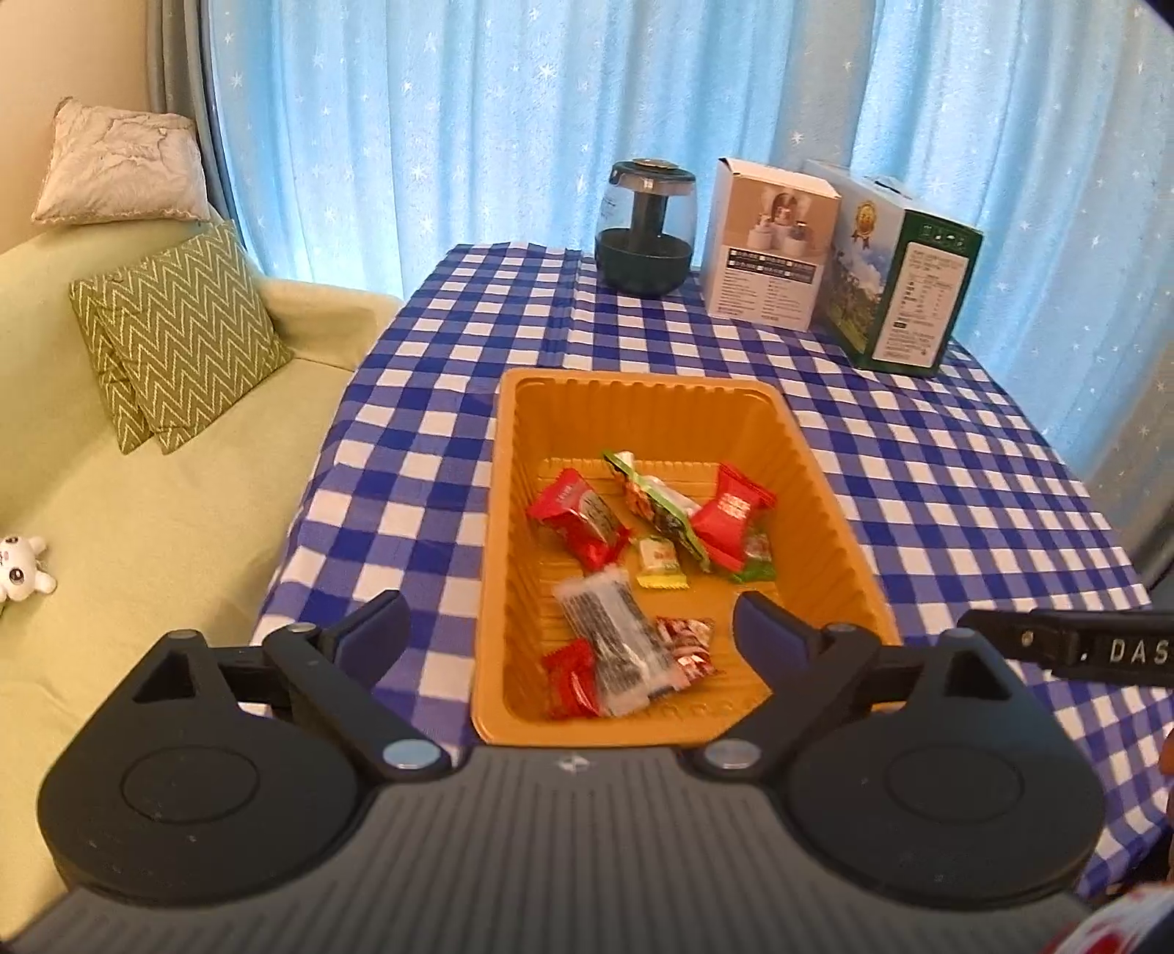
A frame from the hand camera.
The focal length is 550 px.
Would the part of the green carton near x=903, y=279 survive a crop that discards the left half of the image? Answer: yes
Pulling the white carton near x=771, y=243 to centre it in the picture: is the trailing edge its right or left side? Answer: right
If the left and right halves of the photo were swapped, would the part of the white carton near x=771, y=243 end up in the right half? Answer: no
